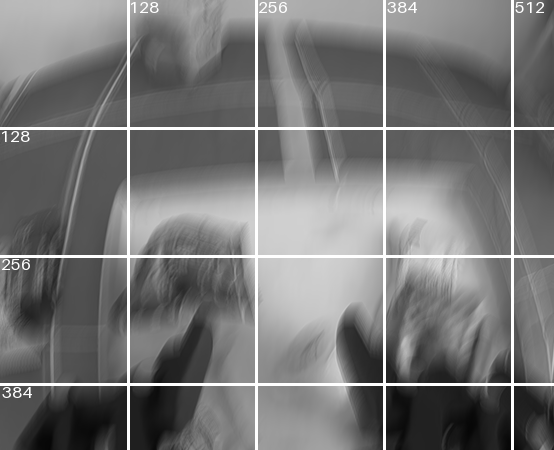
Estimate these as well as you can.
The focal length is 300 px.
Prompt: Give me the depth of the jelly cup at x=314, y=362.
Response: I'd say 142 mm.

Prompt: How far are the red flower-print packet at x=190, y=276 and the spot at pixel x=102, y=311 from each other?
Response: roughly 67 mm

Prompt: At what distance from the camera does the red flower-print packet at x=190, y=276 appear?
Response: 145 mm from the camera.

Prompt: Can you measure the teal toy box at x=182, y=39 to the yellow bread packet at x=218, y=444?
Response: It's about 331 mm.

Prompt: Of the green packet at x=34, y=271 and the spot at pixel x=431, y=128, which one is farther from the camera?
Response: The spot at pixel x=431, y=128 is the more distant one.

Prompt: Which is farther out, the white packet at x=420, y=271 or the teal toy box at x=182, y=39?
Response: The teal toy box is further.

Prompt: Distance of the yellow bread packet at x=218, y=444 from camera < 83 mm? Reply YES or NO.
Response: NO

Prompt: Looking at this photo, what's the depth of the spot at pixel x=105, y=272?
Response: 161 mm, roughly.

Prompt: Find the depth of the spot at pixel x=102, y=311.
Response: Roughly 151 mm.

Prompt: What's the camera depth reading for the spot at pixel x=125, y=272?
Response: It's 186 mm away.

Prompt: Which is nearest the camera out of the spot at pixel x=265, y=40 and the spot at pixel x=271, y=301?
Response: That would be the spot at pixel x=271, y=301.

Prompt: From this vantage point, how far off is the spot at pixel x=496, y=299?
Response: Approximately 189 mm.

